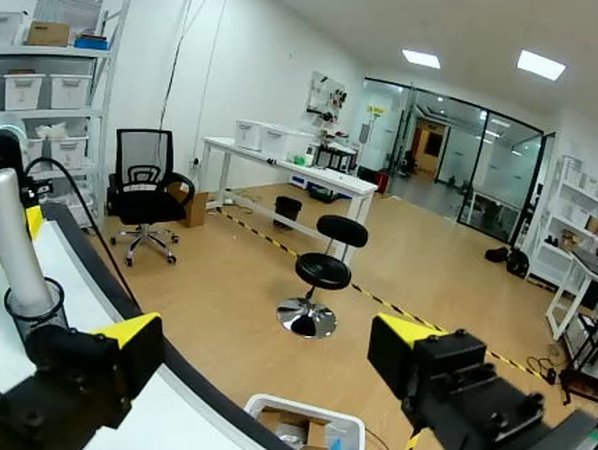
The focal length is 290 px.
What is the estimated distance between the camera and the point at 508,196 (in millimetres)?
4762

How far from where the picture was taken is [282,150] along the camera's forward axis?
2.207 meters

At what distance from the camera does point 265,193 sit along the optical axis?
3944 mm

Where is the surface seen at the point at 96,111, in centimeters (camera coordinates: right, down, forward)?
(-133.3, -75.6, 149.8)

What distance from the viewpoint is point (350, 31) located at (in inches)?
149.05

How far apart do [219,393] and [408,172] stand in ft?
19.700

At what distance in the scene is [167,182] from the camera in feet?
6.223

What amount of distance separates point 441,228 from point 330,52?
347.2cm

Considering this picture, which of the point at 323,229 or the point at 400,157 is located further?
the point at 400,157

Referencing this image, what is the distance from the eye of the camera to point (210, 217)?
2816 mm

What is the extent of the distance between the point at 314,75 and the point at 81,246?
442.2cm

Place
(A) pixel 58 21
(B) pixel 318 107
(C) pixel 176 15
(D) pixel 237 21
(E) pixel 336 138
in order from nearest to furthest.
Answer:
(A) pixel 58 21 < (C) pixel 176 15 < (D) pixel 237 21 < (B) pixel 318 107 < (E) pixel 336 138

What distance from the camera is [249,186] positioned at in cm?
392.3

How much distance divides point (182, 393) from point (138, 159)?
6.283 ft

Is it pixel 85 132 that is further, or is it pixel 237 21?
pixel 237 21

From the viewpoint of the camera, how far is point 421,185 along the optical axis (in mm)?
5600

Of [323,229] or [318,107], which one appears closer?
[323,229]

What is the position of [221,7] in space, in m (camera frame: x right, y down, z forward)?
(-0.758, -2.331, 2.419)

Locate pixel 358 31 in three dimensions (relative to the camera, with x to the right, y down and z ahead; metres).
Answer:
(1.008, -2.914, 3.695)

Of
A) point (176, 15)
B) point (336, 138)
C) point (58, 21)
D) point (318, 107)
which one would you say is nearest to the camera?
point (58, 21)

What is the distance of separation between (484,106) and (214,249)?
18.641 feet

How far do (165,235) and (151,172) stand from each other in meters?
0.565

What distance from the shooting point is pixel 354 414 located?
1.127m
